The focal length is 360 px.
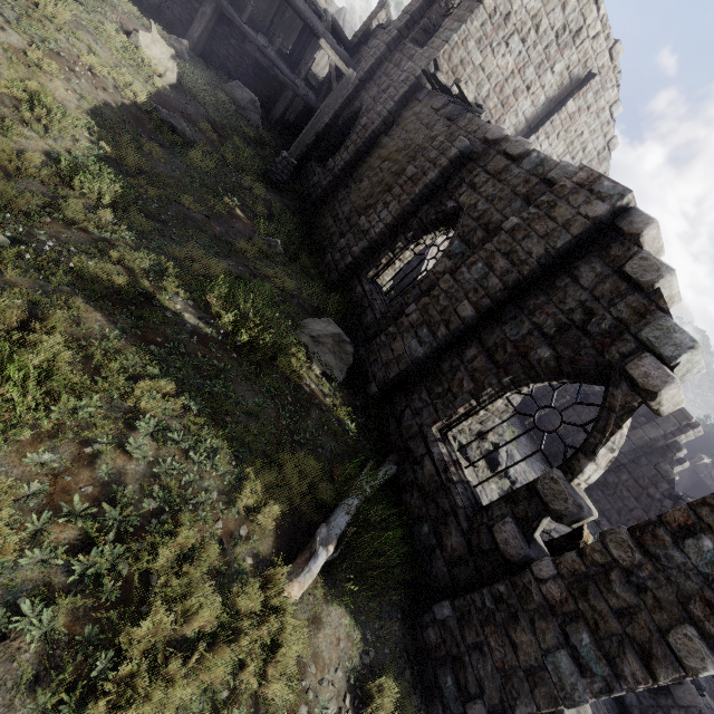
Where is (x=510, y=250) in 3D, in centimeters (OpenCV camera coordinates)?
(297, -206, 691)

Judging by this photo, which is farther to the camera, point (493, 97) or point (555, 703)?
point (493, 97)

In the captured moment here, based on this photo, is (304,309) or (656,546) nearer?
(656,546)

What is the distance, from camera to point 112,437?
12.3 feet

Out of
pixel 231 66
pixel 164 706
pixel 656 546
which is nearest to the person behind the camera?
pixel 164 706

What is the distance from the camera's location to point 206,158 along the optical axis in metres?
11.4

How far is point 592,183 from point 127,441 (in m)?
8.05

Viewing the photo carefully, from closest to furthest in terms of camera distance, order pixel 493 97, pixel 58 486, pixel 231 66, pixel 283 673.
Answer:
pixel 58 486 → pixel 283 673 → pixel 493 97 → pixel 231 66

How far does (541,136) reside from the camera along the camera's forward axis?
14.7 meters

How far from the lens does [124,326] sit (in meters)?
4.84

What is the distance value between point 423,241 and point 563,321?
506 cm

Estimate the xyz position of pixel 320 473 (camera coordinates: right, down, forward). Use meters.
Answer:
(-0.58, 1.86, 5.71)

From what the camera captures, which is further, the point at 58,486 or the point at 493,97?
the point at 493,97

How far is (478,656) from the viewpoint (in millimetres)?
4812

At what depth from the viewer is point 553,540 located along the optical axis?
20.0ft

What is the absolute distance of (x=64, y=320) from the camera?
427cm

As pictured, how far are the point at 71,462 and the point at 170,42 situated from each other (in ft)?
56.6

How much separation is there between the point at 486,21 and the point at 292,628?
16.7 m

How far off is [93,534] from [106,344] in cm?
233

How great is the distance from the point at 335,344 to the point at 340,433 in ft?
7.02

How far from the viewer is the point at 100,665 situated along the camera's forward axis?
2.58 meters

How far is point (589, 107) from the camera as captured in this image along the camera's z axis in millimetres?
14266

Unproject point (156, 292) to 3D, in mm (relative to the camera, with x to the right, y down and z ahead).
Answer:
(-3153, -1010, 5621)
